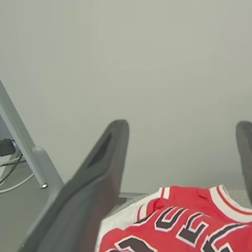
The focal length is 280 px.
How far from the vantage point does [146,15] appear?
53.3cm

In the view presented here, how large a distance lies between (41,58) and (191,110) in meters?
0.369

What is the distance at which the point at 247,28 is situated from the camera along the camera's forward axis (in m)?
0.462

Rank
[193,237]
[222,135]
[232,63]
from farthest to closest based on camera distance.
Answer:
[222,135] > [232,63] > [193,237]

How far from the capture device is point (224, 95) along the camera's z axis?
0.556m

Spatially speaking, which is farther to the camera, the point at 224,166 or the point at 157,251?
the point at 224,166

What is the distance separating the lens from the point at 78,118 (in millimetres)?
774

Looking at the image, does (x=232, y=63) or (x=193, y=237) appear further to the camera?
(x=232, y=63)

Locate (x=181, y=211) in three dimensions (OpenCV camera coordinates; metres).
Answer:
(0.062, 0.093, 0.310)

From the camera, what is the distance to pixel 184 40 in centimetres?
52.7

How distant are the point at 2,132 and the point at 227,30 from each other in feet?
5.395

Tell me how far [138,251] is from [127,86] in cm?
43.5

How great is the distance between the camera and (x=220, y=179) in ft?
2.250

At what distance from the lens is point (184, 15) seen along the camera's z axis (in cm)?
50.0

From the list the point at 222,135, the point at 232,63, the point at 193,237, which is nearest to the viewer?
the point at 193,237

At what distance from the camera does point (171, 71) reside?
1.899ft

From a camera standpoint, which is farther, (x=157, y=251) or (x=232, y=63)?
(x=232, y=63)

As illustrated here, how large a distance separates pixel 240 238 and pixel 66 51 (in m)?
0.554

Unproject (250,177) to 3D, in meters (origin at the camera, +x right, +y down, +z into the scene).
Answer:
(0.037, 0.016, 0.079)

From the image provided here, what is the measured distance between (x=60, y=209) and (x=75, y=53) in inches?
24.24

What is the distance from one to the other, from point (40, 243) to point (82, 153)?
0.791 m

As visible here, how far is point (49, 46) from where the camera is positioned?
67.7 centimetres

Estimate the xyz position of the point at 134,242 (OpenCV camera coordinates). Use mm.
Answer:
(10, 111, 280)
